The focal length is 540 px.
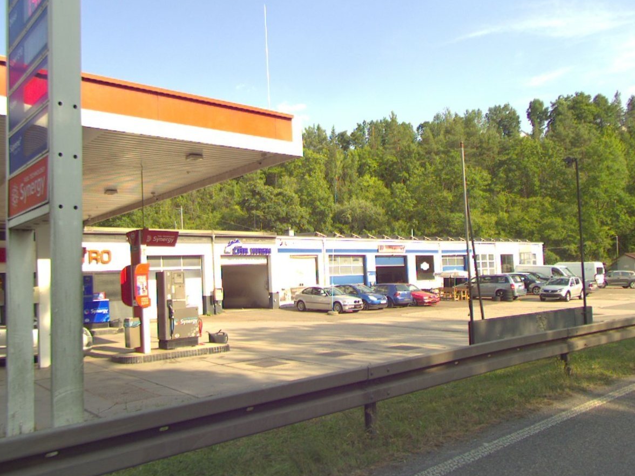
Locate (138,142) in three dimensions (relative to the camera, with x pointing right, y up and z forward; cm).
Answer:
(-394, 202, 1156)

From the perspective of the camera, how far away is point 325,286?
98.0 ft

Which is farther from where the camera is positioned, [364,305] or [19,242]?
[364,305]

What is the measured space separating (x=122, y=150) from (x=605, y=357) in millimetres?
10284

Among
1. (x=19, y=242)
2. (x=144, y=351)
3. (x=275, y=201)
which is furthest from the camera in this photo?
(x=275, y=201)

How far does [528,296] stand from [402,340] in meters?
27.1

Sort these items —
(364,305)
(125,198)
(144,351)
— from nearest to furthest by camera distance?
1. (144,351)
2. (125,198)
3. (364,305)

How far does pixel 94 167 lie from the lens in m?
13.6

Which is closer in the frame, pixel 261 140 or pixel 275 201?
pixel 261 140

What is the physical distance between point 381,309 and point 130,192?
16.5 metres

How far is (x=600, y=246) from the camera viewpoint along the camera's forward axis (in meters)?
82.7

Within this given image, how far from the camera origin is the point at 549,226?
270 feet

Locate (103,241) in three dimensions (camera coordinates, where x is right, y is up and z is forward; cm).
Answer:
(-1014, -16, 2464)

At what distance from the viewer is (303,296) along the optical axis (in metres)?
30.5

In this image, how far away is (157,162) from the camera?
13610 mm

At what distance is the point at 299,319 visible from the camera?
2489 centimetres

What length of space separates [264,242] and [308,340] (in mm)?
15381

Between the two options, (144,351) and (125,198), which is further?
(125,198)

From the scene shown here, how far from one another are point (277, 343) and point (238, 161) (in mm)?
5325

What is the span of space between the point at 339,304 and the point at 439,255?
56.4 feet

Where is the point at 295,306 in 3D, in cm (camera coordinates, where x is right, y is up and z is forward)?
(-137, -397, 3228)

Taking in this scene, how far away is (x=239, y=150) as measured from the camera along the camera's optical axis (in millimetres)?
13093

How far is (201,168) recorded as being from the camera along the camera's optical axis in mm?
14841
